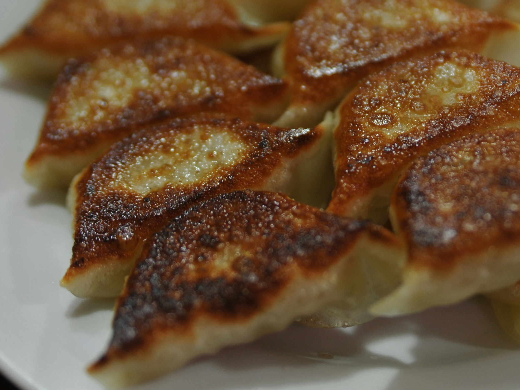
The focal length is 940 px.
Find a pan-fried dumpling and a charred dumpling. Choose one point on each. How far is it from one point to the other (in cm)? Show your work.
Pan-fried dumpling: pixel (518, 212), depth ~ 22.4 cm
Charred dumpling: pixel (235, 280), depth ~ 22.5 cm
Offset in the image plane ~ 6.9 cm
Depth offset = 22.5 - 22.4 = 0.1 cm
Straight-line distance = sqrt(offset in the image plane**2 + depth offset**2) = sqrt(6.9**2 + 0.1**2) = 6.9 cm
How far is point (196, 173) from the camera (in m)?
0.253
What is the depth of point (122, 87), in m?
0.281
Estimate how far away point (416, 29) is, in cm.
28.7
